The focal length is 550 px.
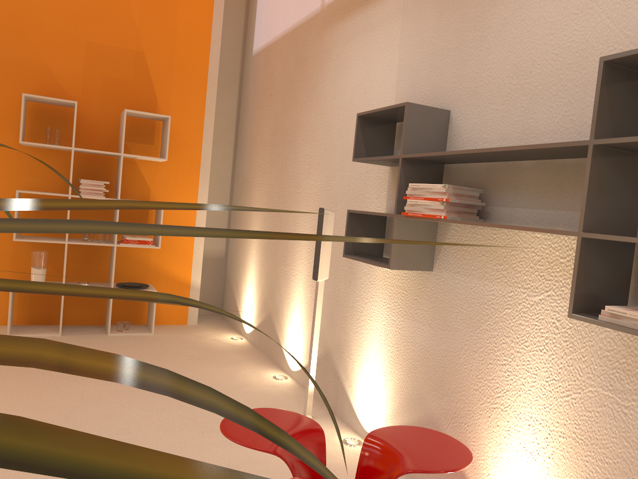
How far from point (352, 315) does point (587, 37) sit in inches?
79.4

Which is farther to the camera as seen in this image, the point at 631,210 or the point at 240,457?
the point at 240,457

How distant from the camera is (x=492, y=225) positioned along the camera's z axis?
6.62 ft

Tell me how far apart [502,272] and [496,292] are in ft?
0.28

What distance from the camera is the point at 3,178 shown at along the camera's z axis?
189 inches

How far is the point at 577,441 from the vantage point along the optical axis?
1927mm

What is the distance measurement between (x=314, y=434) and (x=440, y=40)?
1980 millimetres

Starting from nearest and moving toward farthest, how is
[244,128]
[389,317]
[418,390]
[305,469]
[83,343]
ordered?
[305,469] < [418,390] < [389,317] < [83,343] < [244,128]

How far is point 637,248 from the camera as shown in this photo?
1773mm

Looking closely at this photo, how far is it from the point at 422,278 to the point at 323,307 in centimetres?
116

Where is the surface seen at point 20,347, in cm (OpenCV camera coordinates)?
(-14, 5, 26)

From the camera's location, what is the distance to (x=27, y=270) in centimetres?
495

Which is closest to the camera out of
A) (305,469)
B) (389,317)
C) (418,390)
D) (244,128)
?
(305,469)

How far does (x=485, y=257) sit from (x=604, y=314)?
2.66 ft

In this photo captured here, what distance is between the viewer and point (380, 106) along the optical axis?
3.28 m

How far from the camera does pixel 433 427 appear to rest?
265cm

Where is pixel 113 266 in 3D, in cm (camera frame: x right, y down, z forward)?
(-181, 23, 488)

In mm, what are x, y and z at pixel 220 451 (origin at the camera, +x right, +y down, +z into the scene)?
(-517, 1107, 2892)

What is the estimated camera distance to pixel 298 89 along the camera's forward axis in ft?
14.7

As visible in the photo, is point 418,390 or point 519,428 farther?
point 418,390

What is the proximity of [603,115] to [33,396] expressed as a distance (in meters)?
3.38

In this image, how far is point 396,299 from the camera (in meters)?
3.00

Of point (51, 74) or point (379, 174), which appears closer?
point (379, 174)
